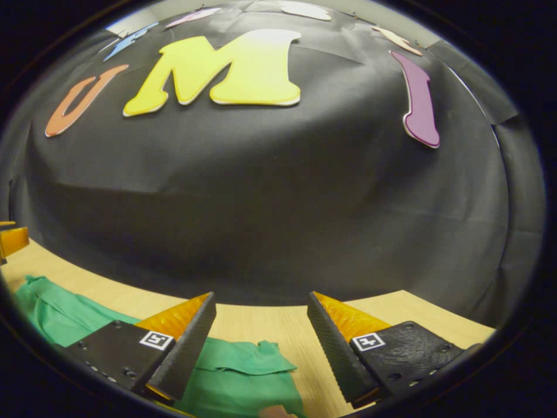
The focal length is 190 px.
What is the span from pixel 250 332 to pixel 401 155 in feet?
1.303

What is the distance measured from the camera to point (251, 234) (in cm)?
26.0

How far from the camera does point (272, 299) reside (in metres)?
0.277

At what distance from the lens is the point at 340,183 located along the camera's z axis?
0.268 meters

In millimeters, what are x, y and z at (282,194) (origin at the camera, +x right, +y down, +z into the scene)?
(6, -23, 259)

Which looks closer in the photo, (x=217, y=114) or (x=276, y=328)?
(x=276, y=328)

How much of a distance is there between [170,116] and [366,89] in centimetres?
34.8

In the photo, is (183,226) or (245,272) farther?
(245,272)

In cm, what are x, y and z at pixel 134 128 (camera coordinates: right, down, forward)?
(-24.5, -16.4, 22.0)

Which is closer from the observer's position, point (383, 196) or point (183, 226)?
point (183, 226)

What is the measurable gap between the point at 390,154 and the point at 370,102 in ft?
0.366

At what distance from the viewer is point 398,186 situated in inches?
10.97

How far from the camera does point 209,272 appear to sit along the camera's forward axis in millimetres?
259

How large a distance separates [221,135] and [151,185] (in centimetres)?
13.4

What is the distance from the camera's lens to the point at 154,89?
22.3cm

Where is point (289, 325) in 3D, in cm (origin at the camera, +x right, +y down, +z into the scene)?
(1.8, 18.4, 21.3)

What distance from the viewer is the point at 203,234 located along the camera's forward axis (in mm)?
250

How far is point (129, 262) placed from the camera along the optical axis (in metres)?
0.235

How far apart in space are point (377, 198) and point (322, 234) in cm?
11.8

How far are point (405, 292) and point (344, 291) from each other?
7.22 inches

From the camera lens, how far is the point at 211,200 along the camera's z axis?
245 millimetres
